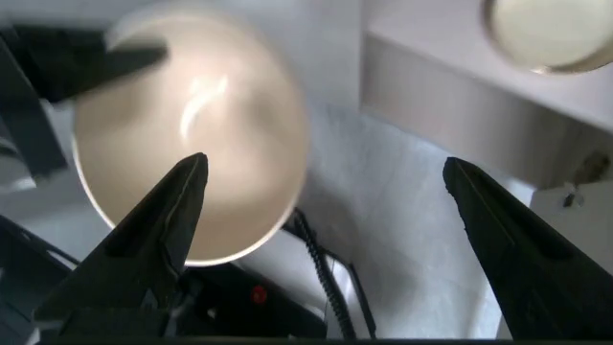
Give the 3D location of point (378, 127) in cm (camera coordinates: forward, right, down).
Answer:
(73.4, 17.2, -10.4)

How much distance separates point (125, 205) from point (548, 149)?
66.4cm

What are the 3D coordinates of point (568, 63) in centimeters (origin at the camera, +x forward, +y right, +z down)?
(33.5, 28.6, -11.8)

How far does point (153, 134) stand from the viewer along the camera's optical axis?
0.585ft

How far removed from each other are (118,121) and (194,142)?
1.65 inches

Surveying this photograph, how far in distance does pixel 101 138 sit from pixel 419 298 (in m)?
0.690

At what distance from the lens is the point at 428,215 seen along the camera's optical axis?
0.691 metres

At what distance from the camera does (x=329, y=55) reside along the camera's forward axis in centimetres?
45.5

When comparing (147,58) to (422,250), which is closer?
(147,58)

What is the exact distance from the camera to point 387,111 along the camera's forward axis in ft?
2.036

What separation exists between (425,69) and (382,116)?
12.4 centimetres

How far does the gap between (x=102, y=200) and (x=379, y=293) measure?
25.76 inches

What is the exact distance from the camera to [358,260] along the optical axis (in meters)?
0.712

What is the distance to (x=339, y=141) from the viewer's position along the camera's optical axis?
2.454 feet

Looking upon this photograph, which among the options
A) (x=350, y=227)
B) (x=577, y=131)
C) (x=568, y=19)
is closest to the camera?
(x=568, y=19)

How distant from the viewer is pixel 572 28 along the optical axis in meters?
0.341

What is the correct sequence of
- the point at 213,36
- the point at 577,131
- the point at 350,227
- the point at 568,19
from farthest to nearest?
the point at 350,227
the point at 577,131
the point at 568,19
the point at 213,36

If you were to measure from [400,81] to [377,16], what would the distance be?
0.260m

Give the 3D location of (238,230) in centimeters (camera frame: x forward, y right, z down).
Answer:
(17.4, -3.7, 3.3)

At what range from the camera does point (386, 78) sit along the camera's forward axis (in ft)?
2.054

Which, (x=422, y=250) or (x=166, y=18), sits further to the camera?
(x=422, y=250)

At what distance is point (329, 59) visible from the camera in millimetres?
469

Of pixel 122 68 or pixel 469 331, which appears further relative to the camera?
pixel 469 331
